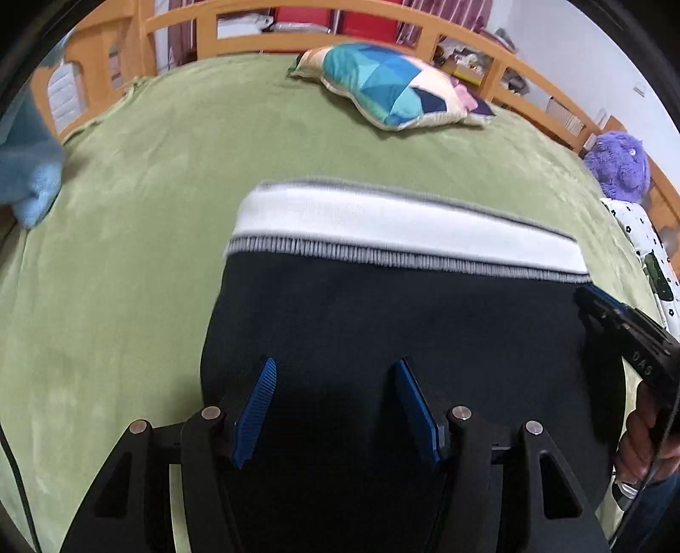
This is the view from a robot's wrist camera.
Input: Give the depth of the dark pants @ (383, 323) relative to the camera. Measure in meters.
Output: 0.120 meters
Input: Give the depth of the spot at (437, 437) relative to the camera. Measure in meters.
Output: 0.065 meters
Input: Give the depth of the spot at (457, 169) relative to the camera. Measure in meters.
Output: 0.302 meters
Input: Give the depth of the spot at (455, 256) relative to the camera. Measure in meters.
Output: 0.130 meters
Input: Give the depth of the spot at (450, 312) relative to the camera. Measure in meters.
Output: 0.124 meters
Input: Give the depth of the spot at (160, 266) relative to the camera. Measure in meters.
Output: 0.169 meters
